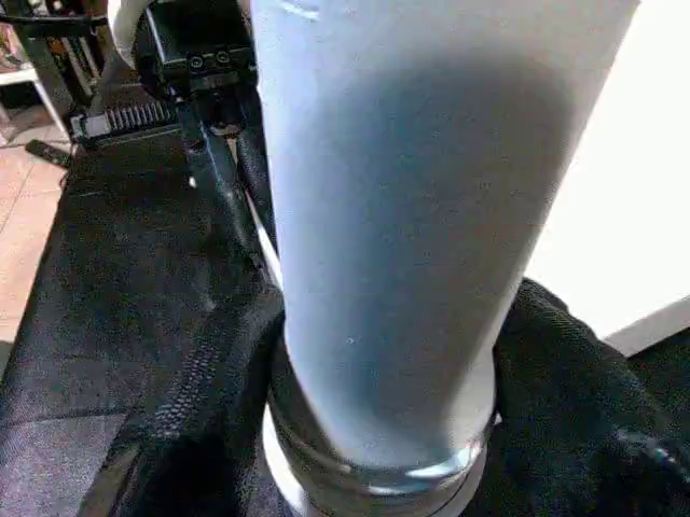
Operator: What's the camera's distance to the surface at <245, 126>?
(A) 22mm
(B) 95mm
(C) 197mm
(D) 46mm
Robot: (C) 197mm
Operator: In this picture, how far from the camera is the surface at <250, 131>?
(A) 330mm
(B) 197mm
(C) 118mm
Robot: (B) 197mm
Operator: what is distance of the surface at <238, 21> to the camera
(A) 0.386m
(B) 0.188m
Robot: (B) 0.188m
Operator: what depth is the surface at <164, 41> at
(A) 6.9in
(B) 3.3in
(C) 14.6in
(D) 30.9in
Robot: (A) 6.9in
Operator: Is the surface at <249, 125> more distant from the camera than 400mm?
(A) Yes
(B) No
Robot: (B) No
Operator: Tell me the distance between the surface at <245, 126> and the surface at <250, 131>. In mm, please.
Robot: 3mm
